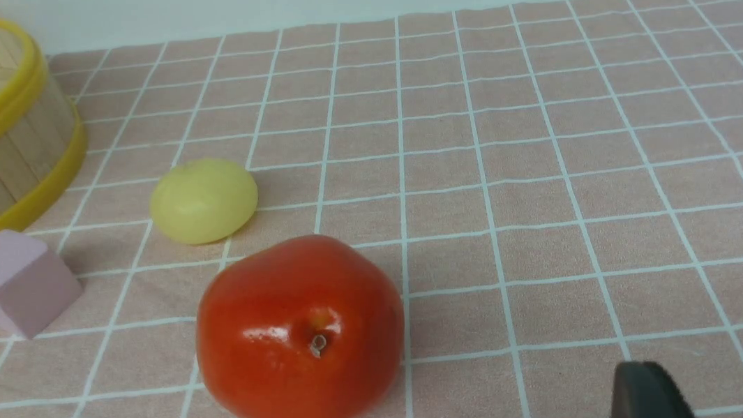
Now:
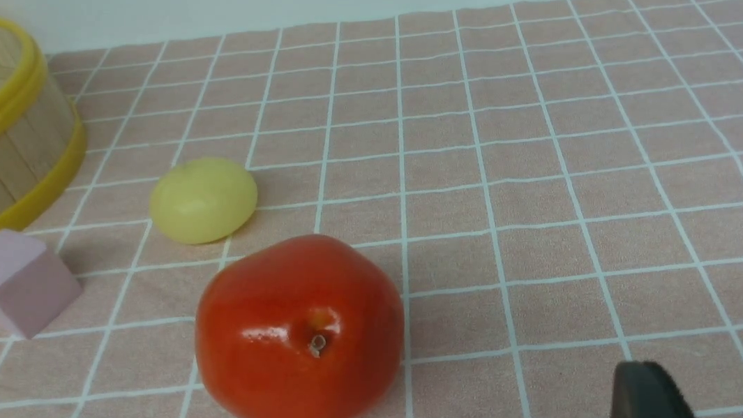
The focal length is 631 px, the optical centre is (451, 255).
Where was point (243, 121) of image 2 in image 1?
[244, 121]
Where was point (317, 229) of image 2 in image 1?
[317, 229]
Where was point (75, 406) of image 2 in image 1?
[76, 406]
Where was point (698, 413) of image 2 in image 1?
[696, 412]
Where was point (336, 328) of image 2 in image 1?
[336, 328]
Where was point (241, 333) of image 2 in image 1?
[242, 334]
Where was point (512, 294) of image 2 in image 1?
[511, 294]
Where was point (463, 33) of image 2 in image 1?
[463, 34]
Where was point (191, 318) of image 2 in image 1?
[192, 318]
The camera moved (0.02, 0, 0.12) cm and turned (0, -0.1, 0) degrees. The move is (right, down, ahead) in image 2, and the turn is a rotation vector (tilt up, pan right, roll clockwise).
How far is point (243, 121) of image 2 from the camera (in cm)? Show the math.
Same point in image 1: (244, 121)
Lens distortion: small
Corrected for the turn = (244, 121) rotated by (0, 0.1, 0) degrees = (245, 121)
Disparity in x = 245 - 243 = 2 px, too small to triangulate
Depth ≈ 43.6 cm
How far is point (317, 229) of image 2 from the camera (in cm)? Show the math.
Same point in image 1: (317, 229)
Lens distortion: small
Corrected for the turn = (317, 229) rotated by (0, 0.1, 0) degrees = (318, 229)
Disparity in x = 318 - 317 = 1 px, too small to triangulate
Depth ≈ 35.1 cm
